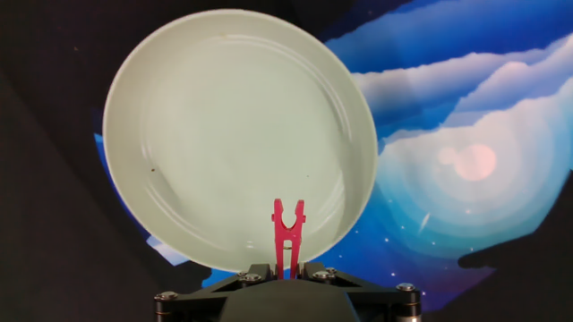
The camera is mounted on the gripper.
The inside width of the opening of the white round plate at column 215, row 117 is 0.191 m.
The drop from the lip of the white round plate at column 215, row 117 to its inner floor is 0.026 m.
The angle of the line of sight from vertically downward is 23 deg.
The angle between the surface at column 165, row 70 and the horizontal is 34 deg.
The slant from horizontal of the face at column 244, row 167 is 1 deg.
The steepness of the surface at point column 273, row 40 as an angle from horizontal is 44 deg.
